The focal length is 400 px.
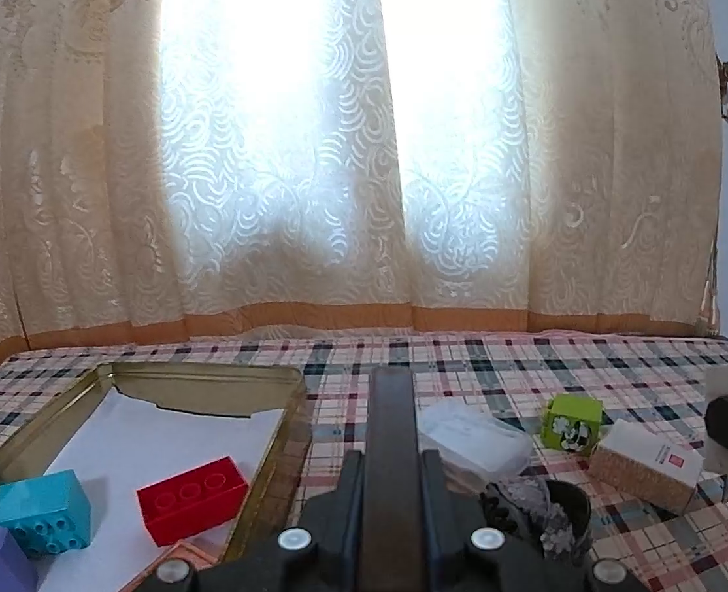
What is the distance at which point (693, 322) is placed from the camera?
468mm

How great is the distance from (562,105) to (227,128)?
0.38 metres

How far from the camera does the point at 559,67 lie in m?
0.38

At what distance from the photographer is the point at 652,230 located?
0.42 metres

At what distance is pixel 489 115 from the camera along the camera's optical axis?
385mm

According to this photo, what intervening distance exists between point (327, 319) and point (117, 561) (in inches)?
14.02

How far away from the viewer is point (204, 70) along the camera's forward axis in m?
0.37

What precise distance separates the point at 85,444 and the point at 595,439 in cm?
38.6

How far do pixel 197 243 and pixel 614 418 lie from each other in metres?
0.46

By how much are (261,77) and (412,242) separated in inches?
10.20

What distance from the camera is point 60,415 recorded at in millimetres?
236

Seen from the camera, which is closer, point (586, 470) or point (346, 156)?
point (586, 470)

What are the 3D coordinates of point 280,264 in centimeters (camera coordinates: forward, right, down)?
(47.1, -9.9, -3.9)

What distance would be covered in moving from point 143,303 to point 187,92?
0.859 feet

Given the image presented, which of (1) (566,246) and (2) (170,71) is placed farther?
(1) (566,246)

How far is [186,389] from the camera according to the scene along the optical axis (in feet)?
0.98

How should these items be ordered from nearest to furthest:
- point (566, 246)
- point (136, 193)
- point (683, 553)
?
point (683, 553)
point (136, 193)
point (566, 246)

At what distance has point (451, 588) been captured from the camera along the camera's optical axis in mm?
60

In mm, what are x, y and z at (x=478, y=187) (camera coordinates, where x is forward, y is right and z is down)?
(412, 121, -121)

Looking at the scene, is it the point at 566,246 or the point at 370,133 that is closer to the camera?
the point at 370,133

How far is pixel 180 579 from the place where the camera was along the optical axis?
0.185ft

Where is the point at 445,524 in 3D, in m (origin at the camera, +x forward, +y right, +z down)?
(0.076, 0.018, 0.050)

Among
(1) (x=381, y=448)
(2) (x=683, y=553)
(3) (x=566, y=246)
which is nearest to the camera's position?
(1) (x=381, y=448)
